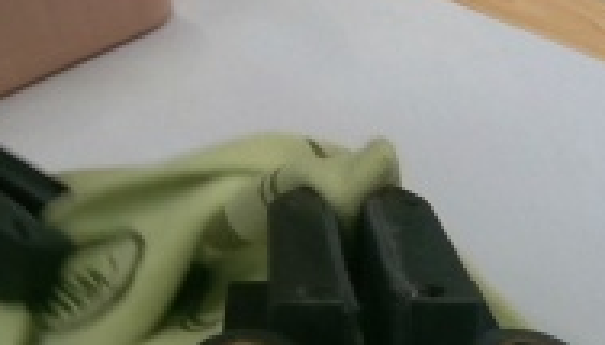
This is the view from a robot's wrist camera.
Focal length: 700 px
Q1. The spot at (11,166) nearer to the lens than the spot at (188,91)?
A. No
B. Yes
A1. B.

Q2. distance camera the spot at (30,201)
A. 270 mm
B. 161 mm
C. 452 mm
D. 757 mm
A2. B.

Q3. How far does the spot at (24,246) lie from the point of view of this shot?
A. 147 mm
B. 242 mm
A3. A.

Q4. The spot at (320,195): less than 270 mm from camera?
A. No
B. Yes
A4. B.

